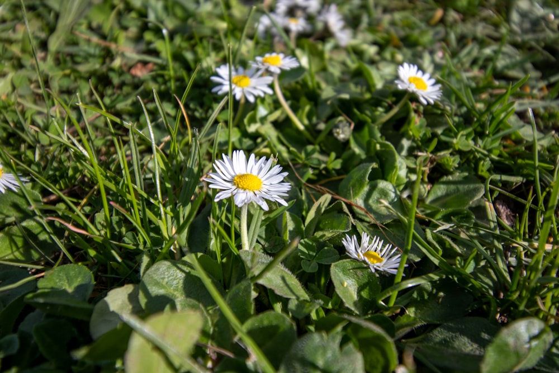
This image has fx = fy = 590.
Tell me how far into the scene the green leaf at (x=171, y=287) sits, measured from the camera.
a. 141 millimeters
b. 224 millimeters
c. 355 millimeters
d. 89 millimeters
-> a.
